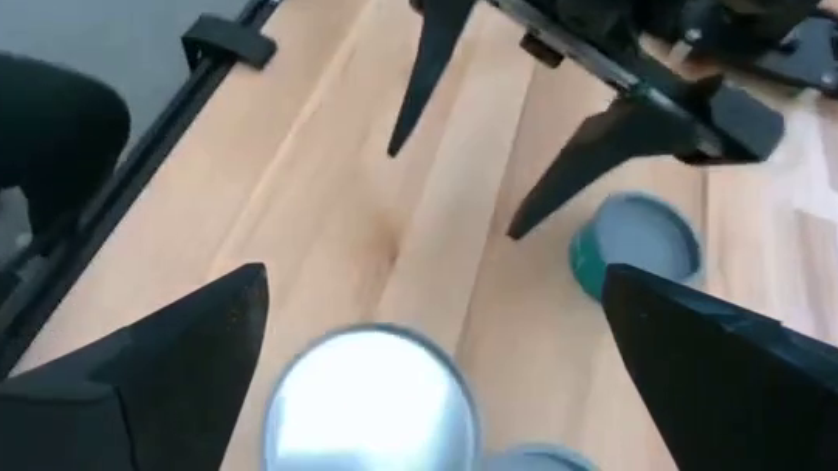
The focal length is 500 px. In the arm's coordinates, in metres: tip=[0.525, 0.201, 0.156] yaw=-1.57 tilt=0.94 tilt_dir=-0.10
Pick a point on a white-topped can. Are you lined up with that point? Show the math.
White-topped can: pixel (369, 397)
Where the gripper would land if lowered vertically: (401, 357)
Gap right in the picture ≈ -0.010 m
Gap up in the picture ≈ -0.012 m
Picture right, in the arm's axes = (cos(yaw), sin(yaw)) = (cos(-1.57), sin(-1.57)) = (0.001, -1.000)
Picture up, in the arm's axes = (-sin(yaw), cos(yaw)) = (1.000, 0.001)
Move = gap right * picture right + gap up * picture up = -0.010 * (0.001, -1.000) + (-0.012) * (1.000, 0.001) = (-0.012, 0.010) m
New position = tip + move = (0.525, 0.201) + (-0.012, 0.010) = (0.513, 0.211) m
Distance to move = sqrt((-0.012)^2 + 0.010^2) = 0.016 m
Lined up (within 0.02 m)? 0.016 < 0.02, so yes
